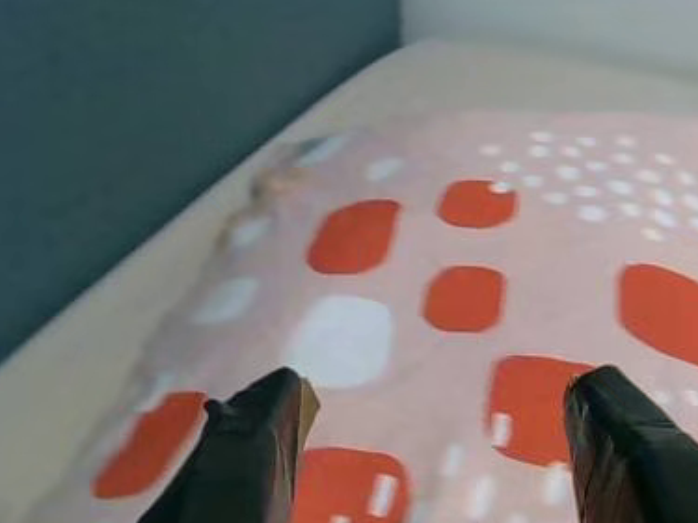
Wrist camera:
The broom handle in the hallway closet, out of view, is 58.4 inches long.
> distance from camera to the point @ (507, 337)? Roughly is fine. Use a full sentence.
The point @ (507, 337) is at a depth of 0.33 meters.
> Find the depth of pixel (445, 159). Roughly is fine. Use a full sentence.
From the lens, pixel (445, 159) is about 0.43 meters away.
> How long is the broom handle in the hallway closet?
The broom handle is 58.4 inches long.
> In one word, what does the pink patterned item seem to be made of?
Fabric
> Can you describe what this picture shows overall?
A pink patterned sheet or cloth with red-orange and white rounded shapes and a cluster of small white dots lies on a pale surface. A dark blue-green area fills the upper left. Two dark gripper fingers reach in from the bottom of the view.
